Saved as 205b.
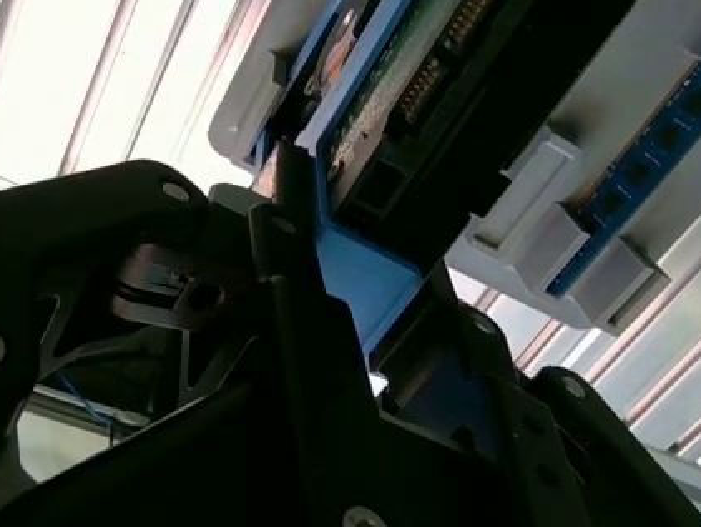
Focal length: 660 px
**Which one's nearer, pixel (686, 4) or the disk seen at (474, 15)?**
The disk seen at (474, 15).

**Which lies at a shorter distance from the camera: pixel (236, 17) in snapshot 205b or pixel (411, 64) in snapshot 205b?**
Pixel (411, 64) in snapshot 205b.

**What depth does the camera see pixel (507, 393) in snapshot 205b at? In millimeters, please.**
About 99 millimetres.

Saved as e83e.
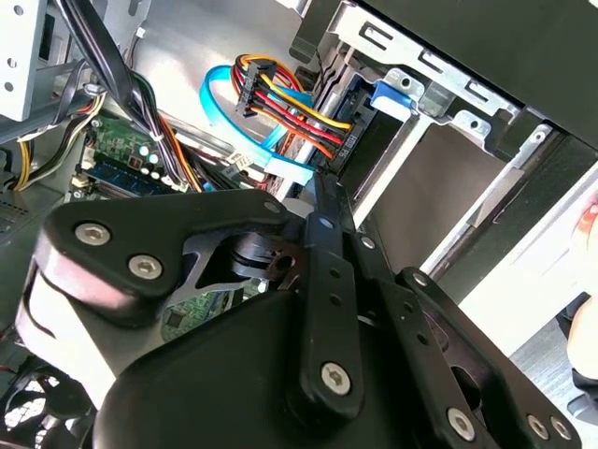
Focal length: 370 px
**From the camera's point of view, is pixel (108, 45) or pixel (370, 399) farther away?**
Pixel (108, 45).

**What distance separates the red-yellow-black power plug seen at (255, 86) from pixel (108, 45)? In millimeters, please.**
About 82 millimetres.

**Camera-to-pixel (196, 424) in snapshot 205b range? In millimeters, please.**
About 75 millimetres.

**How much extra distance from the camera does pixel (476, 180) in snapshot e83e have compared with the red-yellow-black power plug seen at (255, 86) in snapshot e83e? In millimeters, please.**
About 41 millimetres.

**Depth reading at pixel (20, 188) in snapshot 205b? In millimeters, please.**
About 89 millimetres.

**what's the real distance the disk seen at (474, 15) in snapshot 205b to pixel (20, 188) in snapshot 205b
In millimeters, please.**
About 71 millimetres.

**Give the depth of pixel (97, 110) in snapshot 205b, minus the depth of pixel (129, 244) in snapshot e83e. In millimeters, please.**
184 millimetres.

